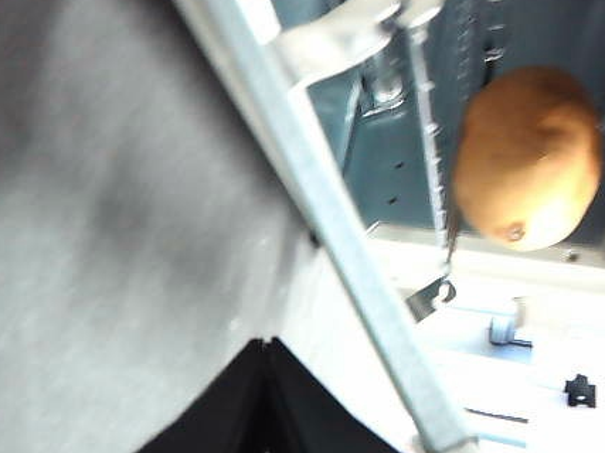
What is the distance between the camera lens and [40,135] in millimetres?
194

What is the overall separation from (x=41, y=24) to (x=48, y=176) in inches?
1.80

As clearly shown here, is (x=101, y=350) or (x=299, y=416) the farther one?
(x=101, y=350)

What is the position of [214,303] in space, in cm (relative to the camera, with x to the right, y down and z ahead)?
(-4.5, 3.9, 32.5)

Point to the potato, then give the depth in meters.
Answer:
(526, 159), 0.264 meters

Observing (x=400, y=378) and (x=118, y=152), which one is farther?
(x=118, y=152)

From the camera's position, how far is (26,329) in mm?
196

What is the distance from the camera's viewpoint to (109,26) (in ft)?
0.727

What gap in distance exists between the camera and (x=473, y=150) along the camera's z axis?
28.0 centimetres

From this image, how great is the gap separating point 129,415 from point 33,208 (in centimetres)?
10.5

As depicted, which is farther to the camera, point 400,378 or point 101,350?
point 101,350

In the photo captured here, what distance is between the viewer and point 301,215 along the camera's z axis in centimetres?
44.8

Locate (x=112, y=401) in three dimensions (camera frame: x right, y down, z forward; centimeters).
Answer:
(-7.4, 6.8, 24.6)

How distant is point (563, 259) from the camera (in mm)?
346

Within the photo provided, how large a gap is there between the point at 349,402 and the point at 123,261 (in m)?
0.455

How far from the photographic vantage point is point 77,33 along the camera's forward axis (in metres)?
0.206

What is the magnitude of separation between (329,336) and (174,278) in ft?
0.958

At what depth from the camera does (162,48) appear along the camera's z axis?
0.256 m
